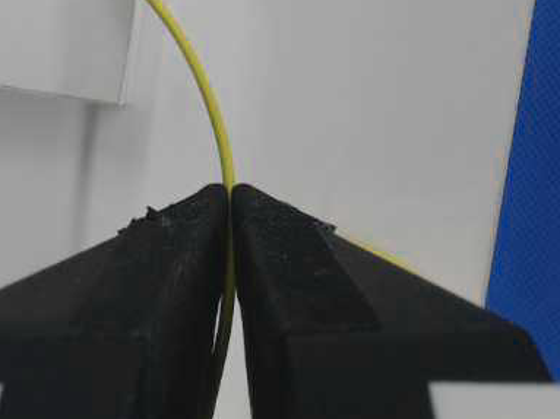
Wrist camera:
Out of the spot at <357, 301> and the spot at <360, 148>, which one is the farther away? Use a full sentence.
Comparing how far the spot at <357, 301> and the spot at <360, 148> are from the camera, the farther is the spot at <360, 148>.
